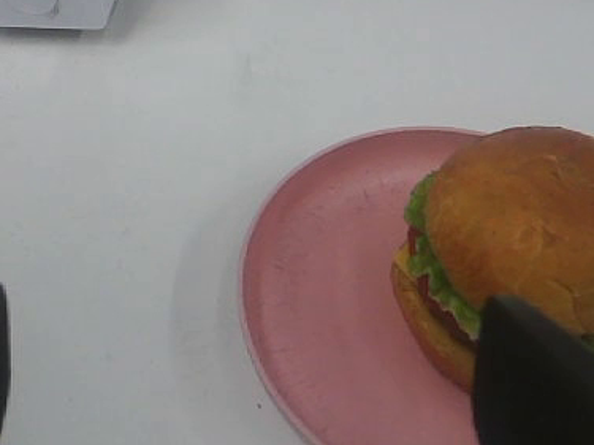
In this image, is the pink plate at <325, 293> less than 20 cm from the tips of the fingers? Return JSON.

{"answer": false}

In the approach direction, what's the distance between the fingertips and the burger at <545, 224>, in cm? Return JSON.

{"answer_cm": 16.8}

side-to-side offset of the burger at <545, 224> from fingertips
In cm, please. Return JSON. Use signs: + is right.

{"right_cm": 10.8}

